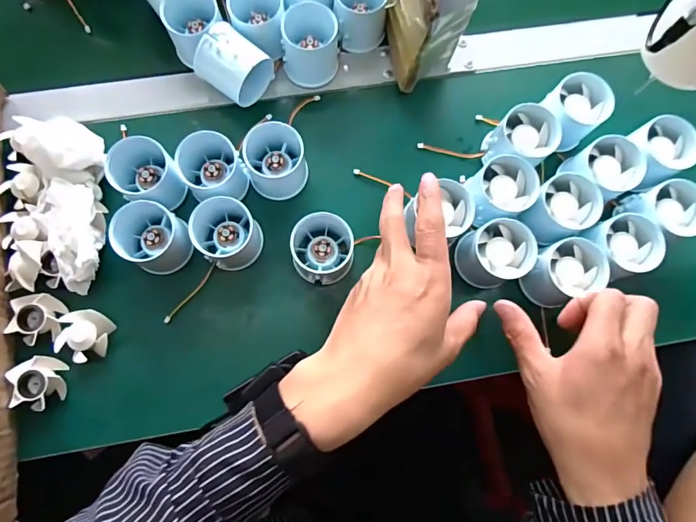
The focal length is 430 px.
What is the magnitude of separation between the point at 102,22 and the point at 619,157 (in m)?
0.804

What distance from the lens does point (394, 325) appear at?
28.8 cm

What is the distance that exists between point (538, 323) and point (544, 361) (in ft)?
0.277

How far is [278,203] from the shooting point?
1.331ft

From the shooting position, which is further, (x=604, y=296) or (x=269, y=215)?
(x=269, y=215)

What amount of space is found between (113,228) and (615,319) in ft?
1.272

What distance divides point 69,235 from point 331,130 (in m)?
0.249

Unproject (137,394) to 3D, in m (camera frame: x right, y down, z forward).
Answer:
(-0.186, 0.117, 0.374)

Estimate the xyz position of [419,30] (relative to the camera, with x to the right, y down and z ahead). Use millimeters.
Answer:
(60, -194, 363)

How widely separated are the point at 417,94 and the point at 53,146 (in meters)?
0.339

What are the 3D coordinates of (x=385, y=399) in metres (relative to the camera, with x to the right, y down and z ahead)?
(0.024, 0.091, 0.281)

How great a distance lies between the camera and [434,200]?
0.323 metres

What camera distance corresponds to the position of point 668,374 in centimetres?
52.2

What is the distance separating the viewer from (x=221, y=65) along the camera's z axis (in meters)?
0.378

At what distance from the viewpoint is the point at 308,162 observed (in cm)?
41.1

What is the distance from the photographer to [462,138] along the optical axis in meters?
0.432

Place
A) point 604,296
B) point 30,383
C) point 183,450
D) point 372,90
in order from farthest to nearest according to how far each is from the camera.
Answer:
1. point 372,90
2. point 30,383
3. point 604,296
4. point 183,450

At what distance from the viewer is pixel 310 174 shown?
1.352 feet

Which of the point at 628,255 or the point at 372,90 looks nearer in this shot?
the point at 628,255

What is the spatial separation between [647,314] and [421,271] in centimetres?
17.6

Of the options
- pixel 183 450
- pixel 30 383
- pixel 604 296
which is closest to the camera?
pixel 183 450

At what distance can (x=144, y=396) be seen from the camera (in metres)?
0.374

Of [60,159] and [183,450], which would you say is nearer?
[183,450]
